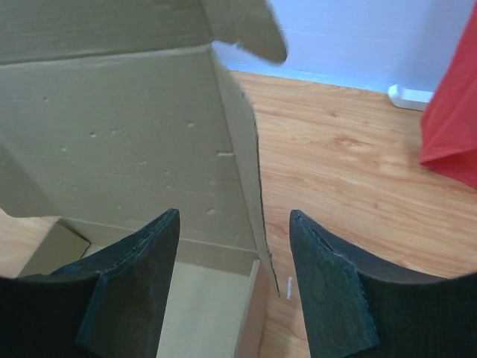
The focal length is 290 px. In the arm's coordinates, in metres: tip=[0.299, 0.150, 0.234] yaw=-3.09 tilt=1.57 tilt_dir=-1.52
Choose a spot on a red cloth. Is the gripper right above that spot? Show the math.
Red cloth: pixel (449, 118)
Going straight down, the gripper lands at: (242, 295)
Offset right in the image ≈ 0.250 m
Offset up in the image ≈ 0.188 m
Image right, in the arm's axes = (cos(yaw), sin(yaw)) = (cos(-3.09), sin(-3.09)) = (-0.999, -0.052)
Image up, in the arm's axes = (-sin(yaw), cos(yaw)) = (0.052, -0.999)
Move = offset right · image right + offset up · image up = 0.250 · (-0.999, -0.052) + 0.188 · (0.052, -0.999) = (-0.240, -0.201) m
New position = tip + move = (0.299, 0.150) + (-0.240, -0.201) = (0.059, -0.051) m
Length of the move = √((-0.240)² + (-0.201)²) = 0.313 m
Lined up (within 0.02 m)? 0.313 ≥ 0.02, so no
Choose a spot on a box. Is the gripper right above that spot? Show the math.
Box: pixel (116, 148)
Going straight down, the gripper lands at: (242, 295)
Offset right in the image ≈ -0.084 m
Offset up in the image ≈ 0.072 m
Image right, in the arm's axes = (cos(yaw), sin(yaw)) = (cos(-3.09), sin(-3.09)) = (-0.999, -0.052)
Image up, in the arm's axes = (-sin(yaw), cos(yaw)) = (0.052, -0.999)
Move = offset right · image right + offset up · image up = -0.084 · (-0.999, -0.052) + 0.072 · (0.052, -0.999) = (0.088, -0.068) m
New position = tip + move = (0.299, 0.150) + (0.088, -0.068) = (0.387, 0.082) m
Length of the move = √(0.088² + (-0.068)²) = 0.111 m
Lined up (within 0.02 m)? 0.111 ≥ 0.02, so no
